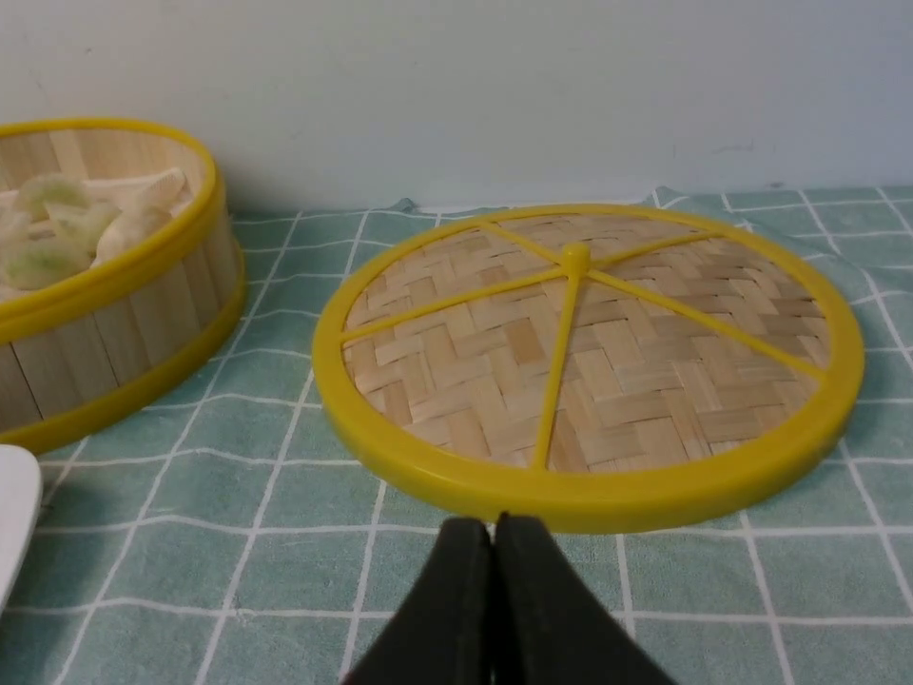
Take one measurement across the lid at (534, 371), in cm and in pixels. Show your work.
Physical span ~ 24.4 cm
Endpoints: (333, 418), (842, 301)
Span in the image = sqrt((842 - 333)**2 + (418 - 301)**2) = 522 px
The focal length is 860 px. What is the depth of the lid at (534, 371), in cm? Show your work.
Depth = focal length * physical span / span in the image = 860 * 24.4 / 522 = 40.2 cm
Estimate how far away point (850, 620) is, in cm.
28.6
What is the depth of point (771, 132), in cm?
54.0
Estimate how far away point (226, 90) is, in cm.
54.3
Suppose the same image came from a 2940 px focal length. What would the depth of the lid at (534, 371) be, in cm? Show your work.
Depth = focal length * physical span / span in the image = 2940 * 24.4 / 522 = 137.4 cm
